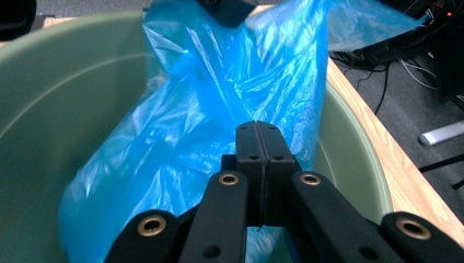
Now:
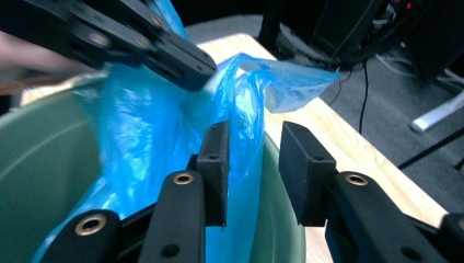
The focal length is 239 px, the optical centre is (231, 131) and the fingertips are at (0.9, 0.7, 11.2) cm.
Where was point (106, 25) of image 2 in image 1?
out of view
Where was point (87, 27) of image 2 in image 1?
out of view
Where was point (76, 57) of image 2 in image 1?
out of view
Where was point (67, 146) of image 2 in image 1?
[115, 77]
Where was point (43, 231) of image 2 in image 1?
[65, 168]
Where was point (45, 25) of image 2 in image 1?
out of view
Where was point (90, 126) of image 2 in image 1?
[146, 59]
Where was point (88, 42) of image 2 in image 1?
out of view
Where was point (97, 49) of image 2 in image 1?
out of view
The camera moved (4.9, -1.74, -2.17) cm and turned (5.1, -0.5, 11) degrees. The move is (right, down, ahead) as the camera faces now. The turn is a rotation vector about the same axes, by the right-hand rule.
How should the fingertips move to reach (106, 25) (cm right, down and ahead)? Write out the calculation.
In image 1: out of view, so can't triangulate
Depth by eye ≈ 12.5 cm
Right of the camera = (x − centre x) × depth ÷ focal length = (106 − 231) × 12.5 ÷ 239 = -6.5 cm
Down from the camera = (y − centre y) × depth ÷ focal length = (25 − 131) × 12.5 ÷ 239 = -5.5 cm
Offset = (right, down, depth) − fingertips = (-6.5, -5.5, 12.5) − (0.9, 0.7, 11.2) = (-7.4, -6.2, 1.3) cm
If I closed now, would that point be between the fingertips? no
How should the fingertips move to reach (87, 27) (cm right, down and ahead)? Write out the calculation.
In image 1: out of view, so can't triangulate
Depth by eye ≈ 11.9 cm
Right of the camera = (x − centre x) × depth ÷ focal length = (87 − 231) × 11.9 ÷ 239 = -7.2 cm
Down from the camera = (y − centre y) × depth ÷ focal length = (27 − 131) × 11.9 ÷ 239 = -5.2 cm
Offset = (right, down, depth) − fingertips = (-7.2, -5.2, 11.9) − (0.9, 0.7, 11.2) = (-8.1, -5.9, 0.7) cm
If I closed now, would that point be between the fingertips? no
